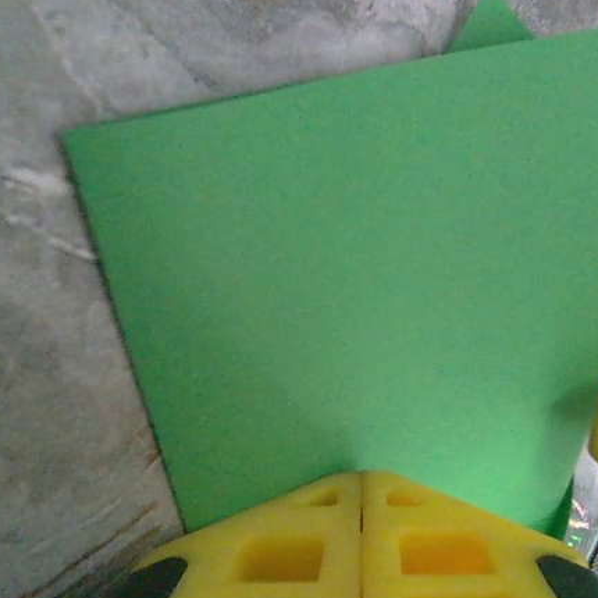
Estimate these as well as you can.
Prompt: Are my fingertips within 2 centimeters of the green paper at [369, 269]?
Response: No

